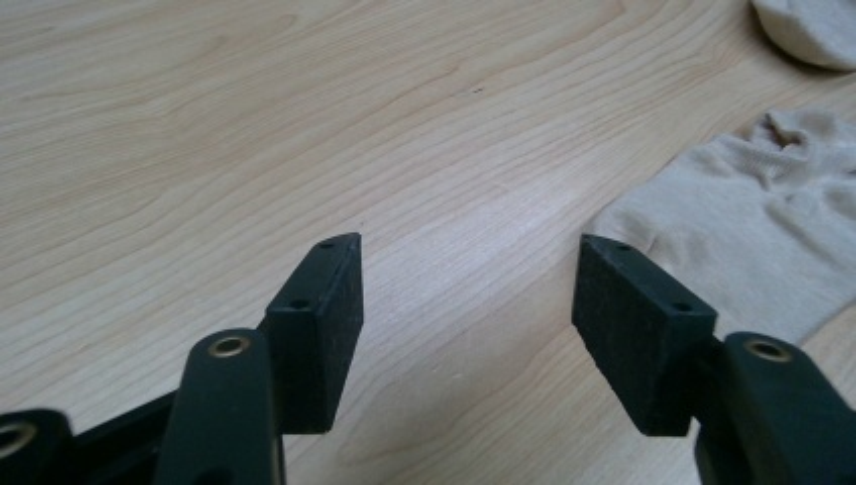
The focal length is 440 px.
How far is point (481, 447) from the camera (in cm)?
13.1
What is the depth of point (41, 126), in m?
0.20
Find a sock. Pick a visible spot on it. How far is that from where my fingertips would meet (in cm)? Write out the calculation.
Where the fingertips would meet: pixel (467, 267), depth ≈ 11.2 cm
Sock: pixel (741, 217), depth ≈ 17.8 cm
Ahead = object depth − fingertip depth = 17.8 − 11.2 = 6.6 cm
Right of the fingertips ≈ 11.9 cm
Down from the fingertips ≈ -1.7 cm
Straight-line distance = √(ahead² + right² + down²) = √(6.6² + 11.9² + (-1.7)²) = 13.7 cm
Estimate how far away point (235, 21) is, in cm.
25.1
